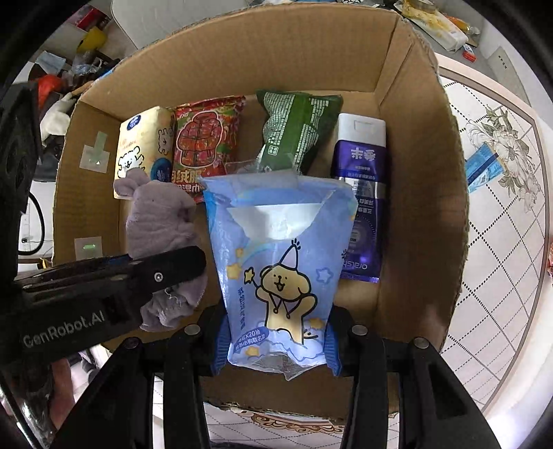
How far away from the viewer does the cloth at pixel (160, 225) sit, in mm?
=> 109 mm
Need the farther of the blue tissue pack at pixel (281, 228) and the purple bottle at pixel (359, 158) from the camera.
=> The purple bottle
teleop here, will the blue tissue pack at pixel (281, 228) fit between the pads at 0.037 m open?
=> No
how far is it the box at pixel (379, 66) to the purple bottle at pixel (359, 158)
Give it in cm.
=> 9.1 cm
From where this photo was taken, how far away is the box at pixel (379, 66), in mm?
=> 121 mm
